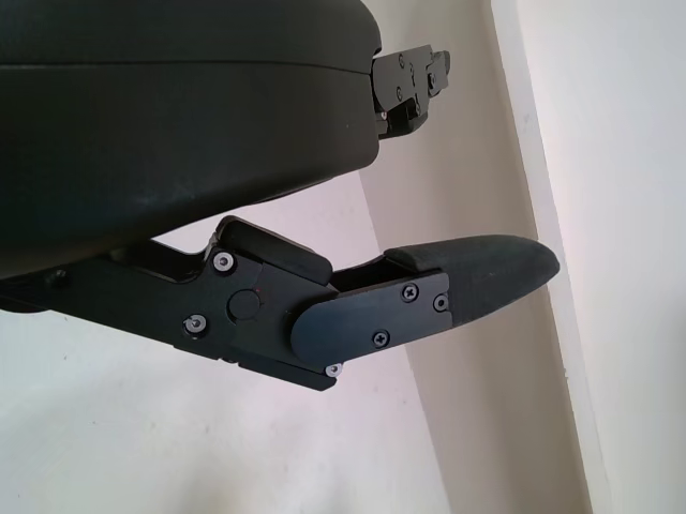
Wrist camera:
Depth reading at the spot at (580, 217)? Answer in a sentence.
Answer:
The scene depth at the spot at (580, 217) is 45.1 cm.
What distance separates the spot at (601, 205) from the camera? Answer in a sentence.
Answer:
The camera's distance to the spot at (601, 205) comes out to 44.7 cm.
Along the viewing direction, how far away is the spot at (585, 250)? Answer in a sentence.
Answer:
From the viewpoint of this photo, the spot at (585, 250) is 45.6 cm away.
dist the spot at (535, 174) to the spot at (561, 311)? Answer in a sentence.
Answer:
In the real scene, the spot at (535, 174) and the spot at (561, 311) are separated by 14.4 cm, point to point.
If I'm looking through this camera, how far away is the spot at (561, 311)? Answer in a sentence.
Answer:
The image puts the spot at (561, 311) at a depth of 43.4 cm.
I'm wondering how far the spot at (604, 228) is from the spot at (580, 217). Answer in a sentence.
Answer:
Taking depth into account, the spot at (580, 217) and the spot at (604, 228) are 2.8 cm apart.
